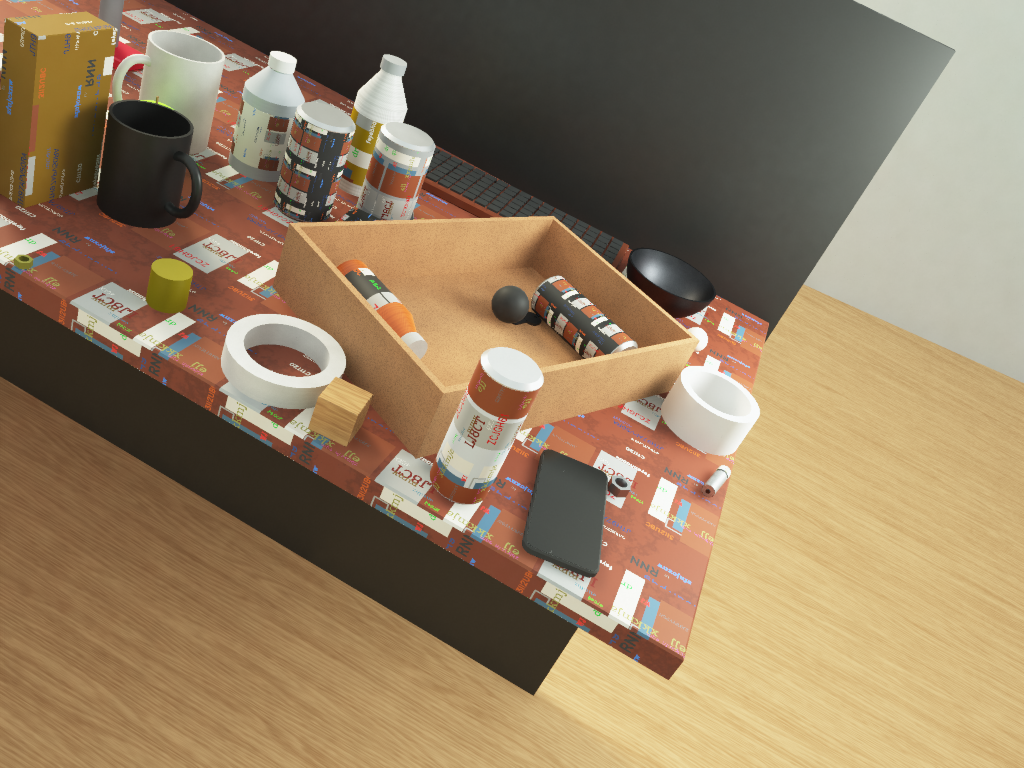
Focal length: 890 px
Length of the straight line joining the box at (53, 104) and the mug at (147, 165), in centimeters? Number only.
9.2
Length of the straight line joining the can at (578, 320) and the bottle at (266, 119), in centimeters? Number only.
42.7
Length of the straight line joining the point at (739, 458) and the point at (495, 438), in centimeters? Number only.
229.1
Length of the straight line joining the point at (919, 438) and the point at (342, 323), in centimeters? Number only.
320.9
